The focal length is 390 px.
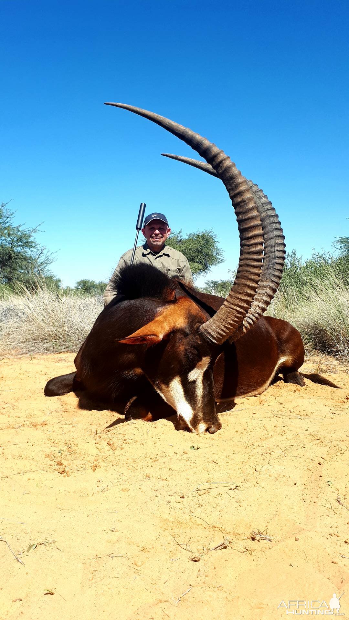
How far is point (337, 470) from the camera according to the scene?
2732 millimetres

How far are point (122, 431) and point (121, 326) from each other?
0.96 metres

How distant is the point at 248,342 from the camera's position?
4844 millimetres

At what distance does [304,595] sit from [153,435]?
1.70 meters

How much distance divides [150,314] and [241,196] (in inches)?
51.3

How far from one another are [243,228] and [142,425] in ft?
6.15

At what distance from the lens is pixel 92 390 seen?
13.1 ft

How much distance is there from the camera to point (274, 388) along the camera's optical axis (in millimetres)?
5211

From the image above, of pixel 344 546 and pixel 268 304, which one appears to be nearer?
pixel 344 546

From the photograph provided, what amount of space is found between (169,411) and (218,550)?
182 centimetres

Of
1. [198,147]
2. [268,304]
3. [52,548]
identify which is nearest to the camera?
[52,548]

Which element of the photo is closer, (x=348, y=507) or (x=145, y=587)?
(x=145, y=587)

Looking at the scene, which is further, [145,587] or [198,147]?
[198,147]

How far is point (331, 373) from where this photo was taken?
6.37 metres

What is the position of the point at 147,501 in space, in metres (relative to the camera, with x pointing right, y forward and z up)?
(-0.16, 2.36, -1.16)

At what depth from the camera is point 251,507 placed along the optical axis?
227 cm

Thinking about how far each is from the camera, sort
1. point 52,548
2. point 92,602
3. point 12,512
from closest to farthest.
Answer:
1. point 92,602
2. point 52,548
3. point 12,512

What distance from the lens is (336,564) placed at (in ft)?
6.03

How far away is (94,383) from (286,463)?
1985 millimetres

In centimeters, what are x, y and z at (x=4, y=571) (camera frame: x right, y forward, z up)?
(-77, 177, -118)

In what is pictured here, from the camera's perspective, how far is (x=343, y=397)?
15.6 feet

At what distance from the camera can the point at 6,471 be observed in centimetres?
277

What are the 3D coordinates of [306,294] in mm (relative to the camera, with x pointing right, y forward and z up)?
(3645, 10812, 433)
